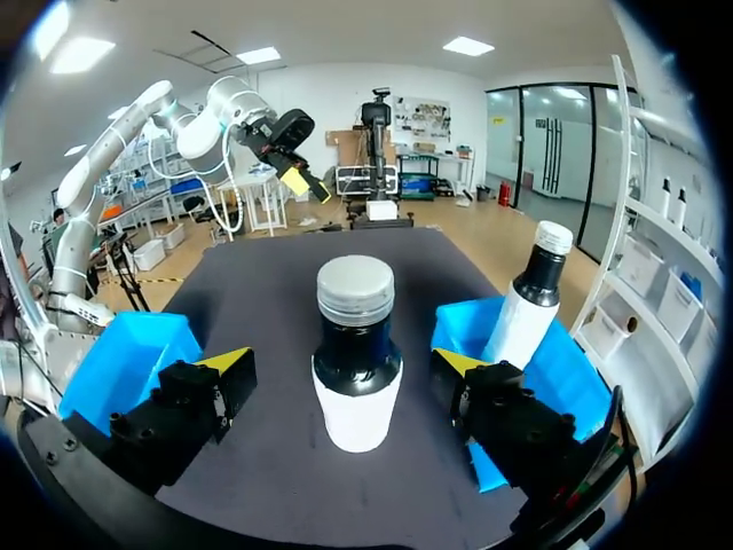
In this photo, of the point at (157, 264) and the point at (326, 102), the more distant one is the point at (326, 102).
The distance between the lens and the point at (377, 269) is 0.12 m.
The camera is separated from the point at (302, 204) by 3.70 m.
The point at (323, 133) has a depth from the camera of 3.65 m.
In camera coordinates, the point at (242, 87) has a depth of 0.36 m.
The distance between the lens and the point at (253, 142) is 0.35 m.
